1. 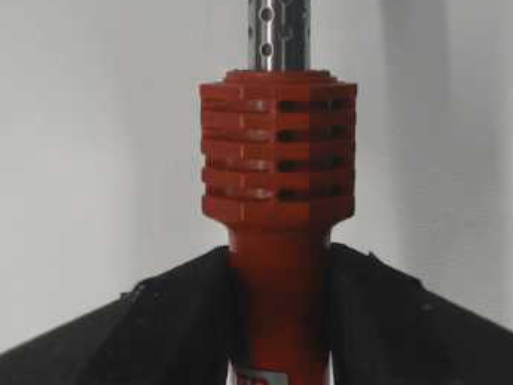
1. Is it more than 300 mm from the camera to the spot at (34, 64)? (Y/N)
N
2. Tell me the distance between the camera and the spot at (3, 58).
It's 195 mm away.
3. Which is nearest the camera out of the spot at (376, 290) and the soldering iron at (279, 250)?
The nearer one is the spot at (376, 290).
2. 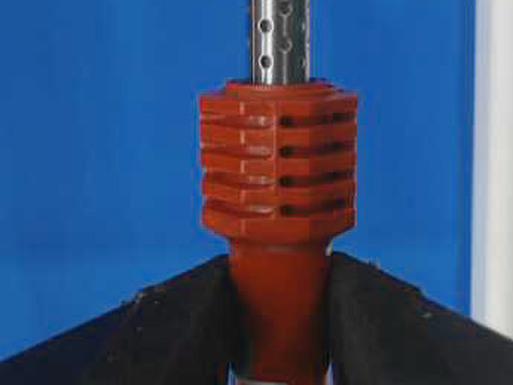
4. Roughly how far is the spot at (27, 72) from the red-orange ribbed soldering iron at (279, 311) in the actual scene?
I get 172 mm.
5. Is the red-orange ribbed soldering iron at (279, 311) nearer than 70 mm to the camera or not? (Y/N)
N
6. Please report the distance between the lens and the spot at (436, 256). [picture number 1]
Roughly 208 mm.
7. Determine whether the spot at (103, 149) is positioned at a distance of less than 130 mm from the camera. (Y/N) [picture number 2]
N
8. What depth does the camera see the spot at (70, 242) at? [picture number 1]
Estimated at 207 mm.
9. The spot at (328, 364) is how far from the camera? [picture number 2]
Around 153 mm.
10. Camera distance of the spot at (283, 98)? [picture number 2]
I'd estimate 143 mm.
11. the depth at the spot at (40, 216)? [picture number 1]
Depth: 206 mm.
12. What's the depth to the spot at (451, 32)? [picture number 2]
The camera is 302 mm from the spot at (451, 32).
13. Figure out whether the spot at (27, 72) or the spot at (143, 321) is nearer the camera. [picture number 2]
the spot at (143, 321)
